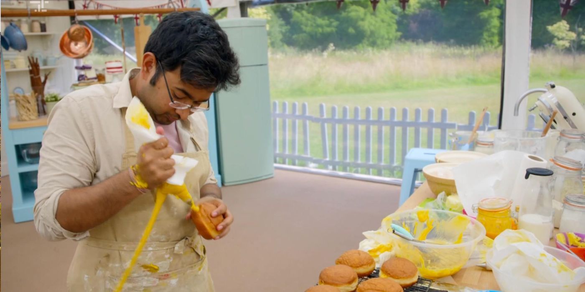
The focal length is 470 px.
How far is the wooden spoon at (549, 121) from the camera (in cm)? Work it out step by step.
Opposite edges: (555, 110), (543, 136)
Actual span across the view: about 14.7 cm
Apparent span = sqrt((555 - 543)^2 + (136 - 110)^2) = 29 px
Depth = focal length * actual span / apparent span = 470 * 14.7 / 29 = 238.2 cm
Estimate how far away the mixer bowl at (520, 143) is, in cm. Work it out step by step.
Opposite edges: (494, 139), (546, 144)
Actual span across the view: about 25.6 cm
Apparent span = sqrt((546 - 494)^2 + (144 - 139)^2) = 52 px
Depth = focal length * actual span / apparent span = 470 * 25.6 / 52 = 231.4 cm
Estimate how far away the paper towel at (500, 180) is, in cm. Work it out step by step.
Opposite edges: (455, 167), (546, 167)
Actual span across the view: about 37.2 cm
Apparent span = 546 - 455 = 91 px
Depth = focal length * actual span / apparent span = 470 * 37.2 / 91 = 192.1 cm
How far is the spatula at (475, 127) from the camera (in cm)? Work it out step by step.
Opposite edges: (487, 107), (461, 150)
Actual span across the view: about 30.9 cm
Apparent span = sqrt((487 - 461)^2 + (150 - 107)^2) = 50 px
Depth = focal length * actual span / apparent span = 470 * 30.9 / 50 = 290.5 cm
